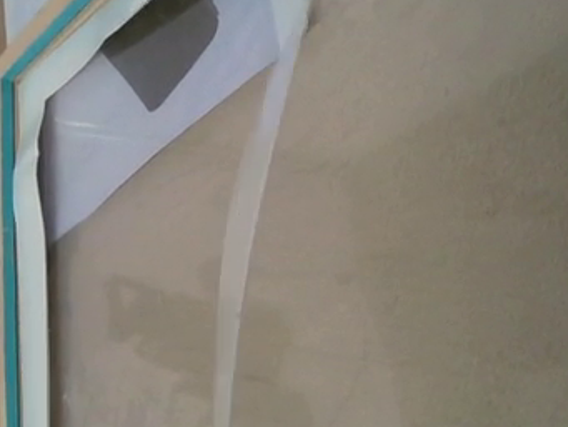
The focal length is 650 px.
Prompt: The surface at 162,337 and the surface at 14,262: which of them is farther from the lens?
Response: surface at 14,262

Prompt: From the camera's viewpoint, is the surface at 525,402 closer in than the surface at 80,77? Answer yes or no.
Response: Yes

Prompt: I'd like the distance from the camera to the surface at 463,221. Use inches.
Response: 6.9

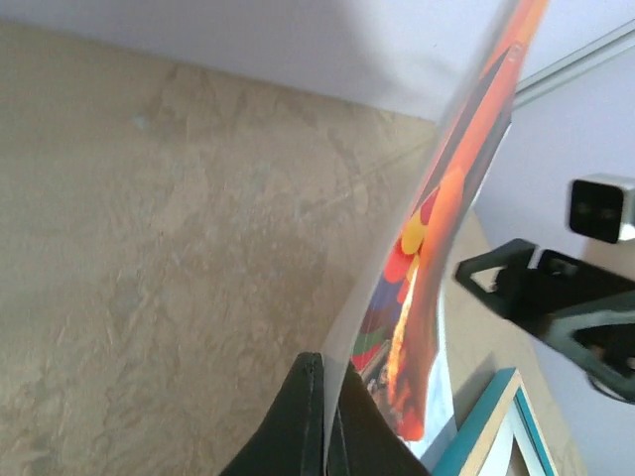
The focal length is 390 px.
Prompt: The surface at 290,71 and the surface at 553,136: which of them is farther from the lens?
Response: surface at 553,136

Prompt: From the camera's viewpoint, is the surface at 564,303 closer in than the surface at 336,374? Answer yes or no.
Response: No

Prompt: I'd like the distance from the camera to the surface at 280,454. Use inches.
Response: 2.1

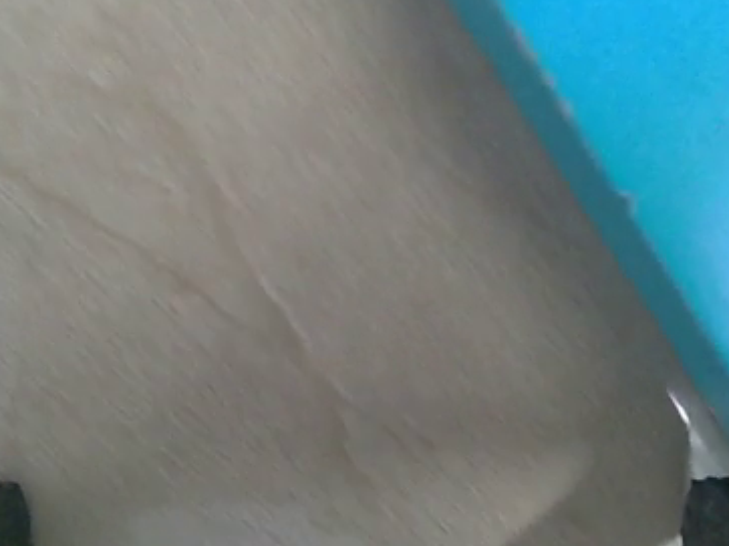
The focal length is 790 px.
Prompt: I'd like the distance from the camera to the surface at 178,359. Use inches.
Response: 3.6

